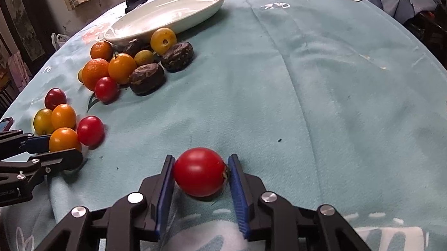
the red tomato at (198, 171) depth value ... 10.2 centimeters
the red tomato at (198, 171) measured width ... 2.9 centimeters
